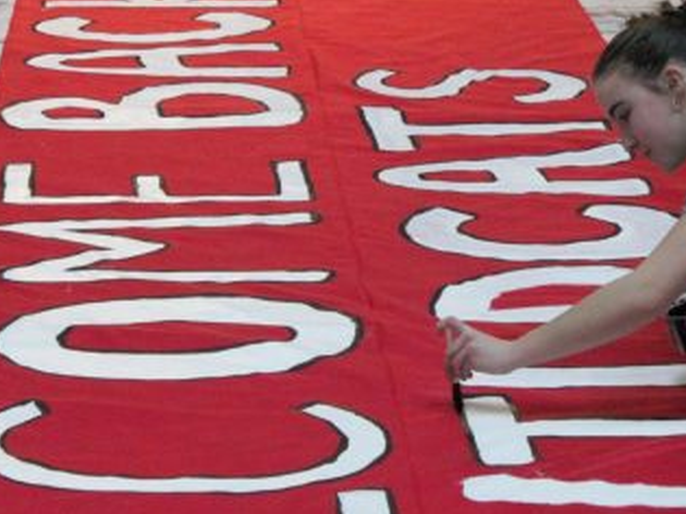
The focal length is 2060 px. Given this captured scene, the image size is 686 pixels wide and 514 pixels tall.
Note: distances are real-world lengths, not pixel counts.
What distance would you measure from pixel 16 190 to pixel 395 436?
4.50ft

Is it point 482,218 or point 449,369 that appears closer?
point 449,369

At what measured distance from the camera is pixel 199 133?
4.39 meters

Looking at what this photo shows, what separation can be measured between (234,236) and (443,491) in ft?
3.66

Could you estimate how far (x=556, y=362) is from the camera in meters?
3.19

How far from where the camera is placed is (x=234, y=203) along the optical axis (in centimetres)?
395

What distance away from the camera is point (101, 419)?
3029 millimetres

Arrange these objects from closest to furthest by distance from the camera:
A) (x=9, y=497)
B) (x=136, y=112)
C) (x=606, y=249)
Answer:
(x=9, y=497) < (x=606, y=249) < (x=136, y=112)

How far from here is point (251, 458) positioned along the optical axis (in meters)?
2.89

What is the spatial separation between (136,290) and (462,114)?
4.07ft

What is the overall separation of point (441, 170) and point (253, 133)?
0.46 metres

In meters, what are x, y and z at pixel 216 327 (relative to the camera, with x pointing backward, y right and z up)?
(-3.35, -0.20, -0.11)

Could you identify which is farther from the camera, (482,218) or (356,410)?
(482,218)

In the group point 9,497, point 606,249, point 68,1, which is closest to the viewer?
point 9,497

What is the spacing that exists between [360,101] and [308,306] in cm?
126

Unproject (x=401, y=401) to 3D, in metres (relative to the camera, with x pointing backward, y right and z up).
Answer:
(-3.05, 0.09, -0.21)

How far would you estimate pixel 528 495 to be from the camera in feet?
9.04

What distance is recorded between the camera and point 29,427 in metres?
3.01

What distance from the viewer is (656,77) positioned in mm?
2799

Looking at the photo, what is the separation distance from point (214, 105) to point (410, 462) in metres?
1.89

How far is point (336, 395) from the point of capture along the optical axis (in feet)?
10.1

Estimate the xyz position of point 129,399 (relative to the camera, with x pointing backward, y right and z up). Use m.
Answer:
(-3.09, -0.32, -0.21)
